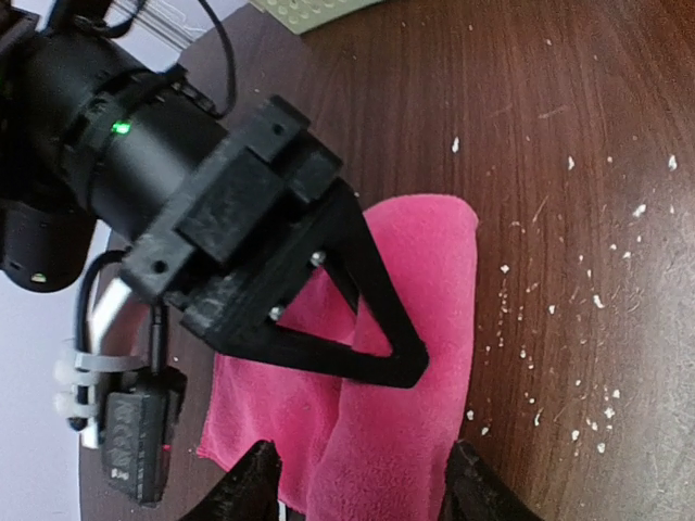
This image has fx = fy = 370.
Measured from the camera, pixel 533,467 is thirteen centimetres away.
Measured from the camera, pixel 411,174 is twenty centimetres away.
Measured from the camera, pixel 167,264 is eight centimetres away.
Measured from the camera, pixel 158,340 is twelve centimetres away.
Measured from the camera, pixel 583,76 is sixteen centimetres away.
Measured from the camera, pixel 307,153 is ten centimetres away.
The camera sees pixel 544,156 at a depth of sixteen centimetres.
